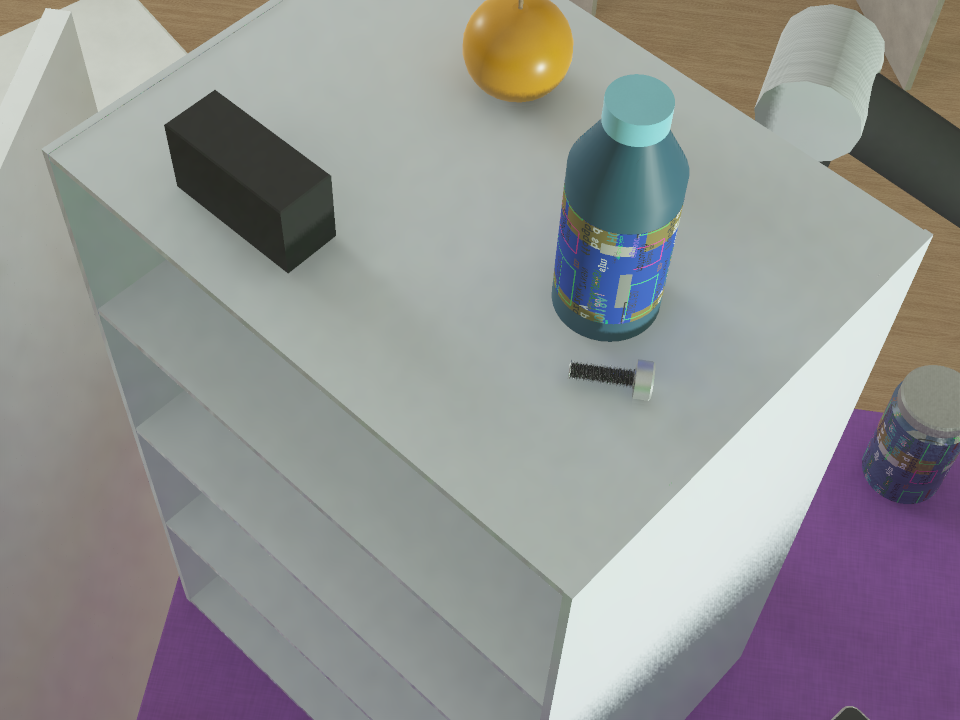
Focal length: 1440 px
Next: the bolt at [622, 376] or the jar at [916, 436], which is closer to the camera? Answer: The bolt.
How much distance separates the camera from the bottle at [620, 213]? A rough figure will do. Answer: 25 in.
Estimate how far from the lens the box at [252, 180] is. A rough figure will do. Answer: 28 in.
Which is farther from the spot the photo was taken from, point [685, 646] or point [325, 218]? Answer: Point [685, 646].
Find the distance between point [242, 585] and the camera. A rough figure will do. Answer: 43 in.
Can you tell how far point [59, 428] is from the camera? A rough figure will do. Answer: 48 in.
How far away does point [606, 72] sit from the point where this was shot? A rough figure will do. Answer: 32 in.
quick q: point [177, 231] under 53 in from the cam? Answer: Yes.
